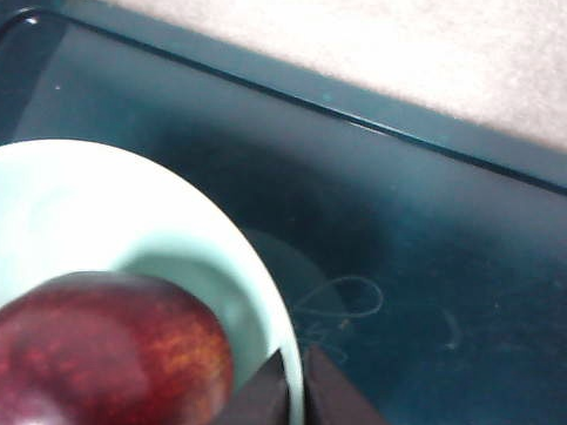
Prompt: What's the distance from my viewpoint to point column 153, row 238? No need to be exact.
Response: 15 cm from the camera.

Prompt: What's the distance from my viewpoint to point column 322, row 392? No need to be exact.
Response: 10 cm from the camera.

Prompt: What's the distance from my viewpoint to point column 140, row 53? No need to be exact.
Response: 20 cm from the camera.

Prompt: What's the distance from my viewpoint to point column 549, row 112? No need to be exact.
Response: 17 cm from the camera.

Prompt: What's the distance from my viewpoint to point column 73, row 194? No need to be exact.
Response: 14 cm from the camera.

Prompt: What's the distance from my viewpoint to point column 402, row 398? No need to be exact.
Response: 15 cm from the camera.

